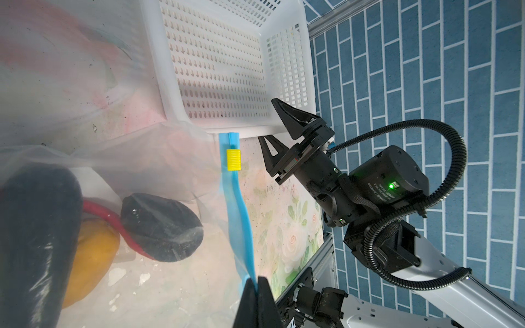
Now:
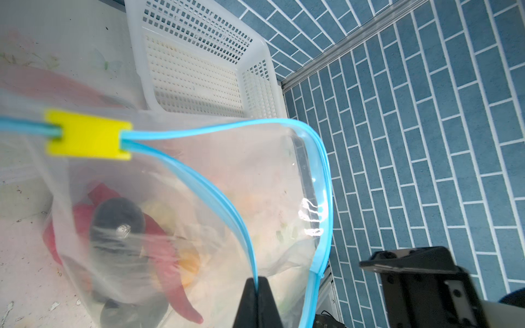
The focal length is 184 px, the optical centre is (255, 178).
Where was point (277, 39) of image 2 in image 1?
out of view
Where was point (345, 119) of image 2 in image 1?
[375, 83]
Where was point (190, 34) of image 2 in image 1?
out of view
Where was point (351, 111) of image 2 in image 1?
[384, 73]
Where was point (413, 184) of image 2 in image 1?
[441, 165]
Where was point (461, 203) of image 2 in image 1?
[490, 189]
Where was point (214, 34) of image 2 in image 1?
out of view
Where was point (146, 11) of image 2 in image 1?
out of view
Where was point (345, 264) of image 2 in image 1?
hidden
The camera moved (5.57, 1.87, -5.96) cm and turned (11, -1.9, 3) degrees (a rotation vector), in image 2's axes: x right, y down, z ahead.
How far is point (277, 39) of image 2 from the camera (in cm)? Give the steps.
Same point in image 1: out of view, so can't triangulate
Estimated depth ≈ 55.4 cm
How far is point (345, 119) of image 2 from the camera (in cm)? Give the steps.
Same point in image 1: (375, 83)
Lens distortion: small
Without the rotation = (375, 83) rotated by (-11, 1.9, -3) degrees = (370, 117)
Parallax in x = 370 − 345 = 25 px
Pixels from centre = 370 − 255 = 115 px
Depth = (focal length × move right − pixels from centre × move ahead) ÷ parallax = (184 × 5.57 − 115 × (-5.96)) ÷ 25 = (1024.88 − (-685.4)) ÷ 25 = 1710.28 ÷ 25 = 68.4 cm
